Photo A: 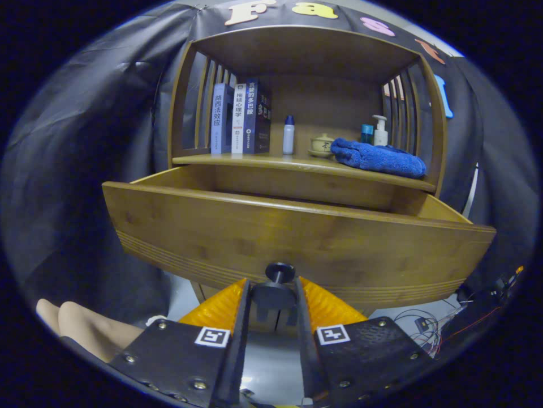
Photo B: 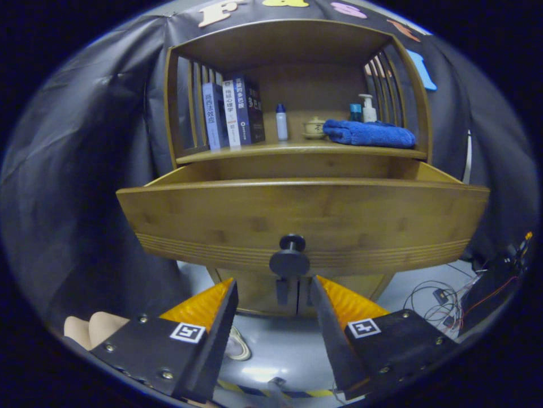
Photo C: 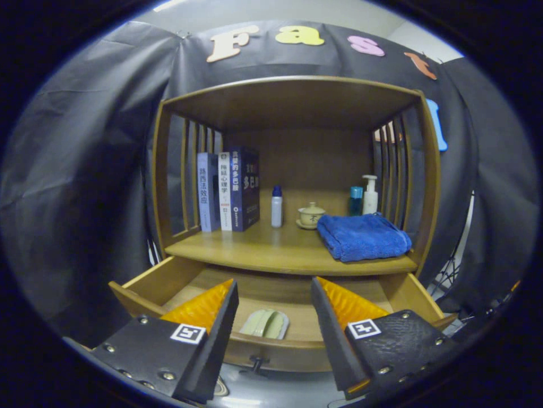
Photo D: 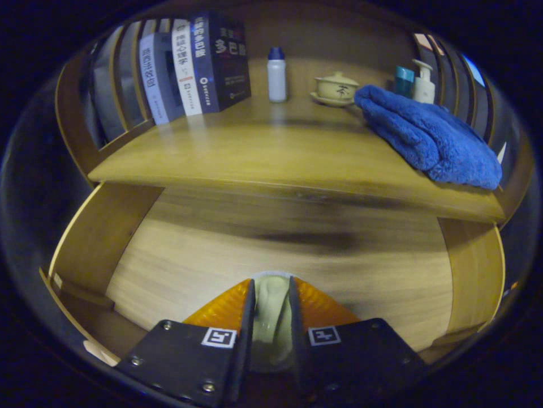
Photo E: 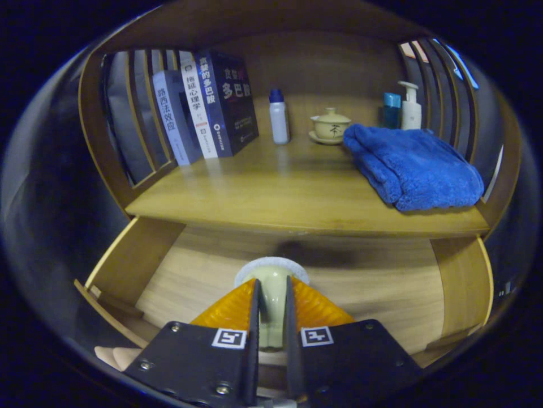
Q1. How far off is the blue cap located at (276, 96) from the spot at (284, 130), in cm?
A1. About 8.5 cm.

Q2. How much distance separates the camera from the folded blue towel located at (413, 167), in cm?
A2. About 14.1 cm.

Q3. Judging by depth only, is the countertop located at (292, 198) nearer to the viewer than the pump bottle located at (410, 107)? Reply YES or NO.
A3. YES.

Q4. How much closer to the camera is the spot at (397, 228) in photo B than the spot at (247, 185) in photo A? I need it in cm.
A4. 30.4 cm.

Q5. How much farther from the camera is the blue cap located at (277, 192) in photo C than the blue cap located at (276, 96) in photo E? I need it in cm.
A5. 24.0 cm.

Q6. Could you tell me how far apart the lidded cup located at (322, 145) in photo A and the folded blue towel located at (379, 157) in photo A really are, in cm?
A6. About 23.1 cm.

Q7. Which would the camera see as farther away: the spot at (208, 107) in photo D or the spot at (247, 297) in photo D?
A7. The spot at (208, 107) in photo D.

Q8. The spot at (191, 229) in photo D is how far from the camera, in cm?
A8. About 23.4 cm.

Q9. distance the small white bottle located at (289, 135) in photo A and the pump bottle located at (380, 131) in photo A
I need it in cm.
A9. About 28.4 cm.

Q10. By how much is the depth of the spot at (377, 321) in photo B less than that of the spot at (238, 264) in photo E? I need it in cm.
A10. 20.6 cm.

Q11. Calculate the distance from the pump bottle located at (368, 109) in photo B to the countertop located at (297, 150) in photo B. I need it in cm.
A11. About 37.0 cm.

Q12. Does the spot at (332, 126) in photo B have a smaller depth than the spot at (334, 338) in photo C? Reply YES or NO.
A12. NO.

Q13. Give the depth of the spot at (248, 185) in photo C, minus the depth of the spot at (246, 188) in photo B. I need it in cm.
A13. 35.4 cm.

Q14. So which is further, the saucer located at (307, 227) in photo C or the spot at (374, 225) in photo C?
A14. The saucer located at (307, 227) in photo C.

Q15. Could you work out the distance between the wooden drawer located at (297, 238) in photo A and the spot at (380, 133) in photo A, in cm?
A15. About 51.1 cm.

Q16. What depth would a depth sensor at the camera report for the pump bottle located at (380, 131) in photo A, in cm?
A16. About 45.3 cm.

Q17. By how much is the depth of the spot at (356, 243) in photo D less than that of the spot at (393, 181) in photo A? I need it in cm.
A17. 7.0 cm.

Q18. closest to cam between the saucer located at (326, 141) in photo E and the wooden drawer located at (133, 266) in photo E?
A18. The wooden drawer.

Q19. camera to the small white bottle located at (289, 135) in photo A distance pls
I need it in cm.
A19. About 51.3 cm.

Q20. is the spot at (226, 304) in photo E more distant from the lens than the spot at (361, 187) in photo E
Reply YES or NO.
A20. NO.

